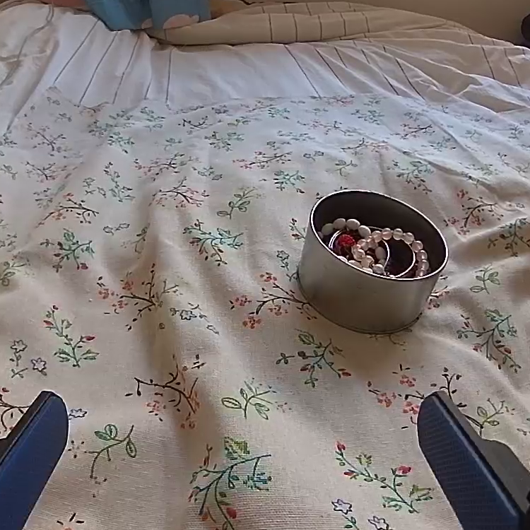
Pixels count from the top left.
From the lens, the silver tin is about 26 centimetres away.
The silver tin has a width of 9 centimetres.
